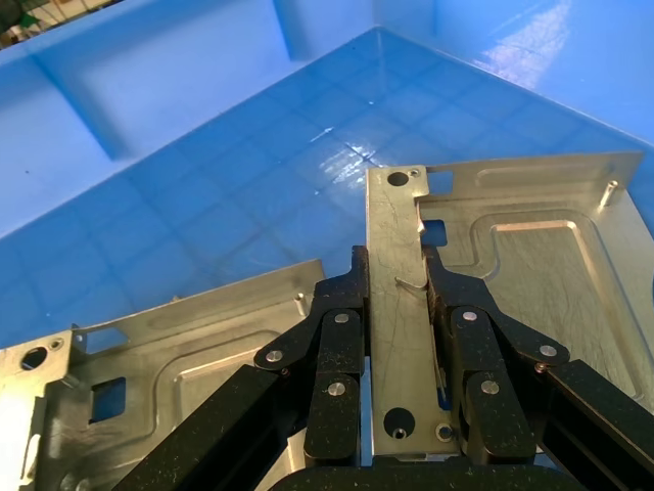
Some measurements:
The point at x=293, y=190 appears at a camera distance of 0.298 metres.
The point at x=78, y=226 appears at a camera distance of 0.311 metres.
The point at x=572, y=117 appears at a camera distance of 0.297 metres.
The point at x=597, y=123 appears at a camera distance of 0.290 metres.
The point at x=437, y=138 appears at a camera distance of 0.305 metres.
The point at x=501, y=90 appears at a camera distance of 0.325 metres.
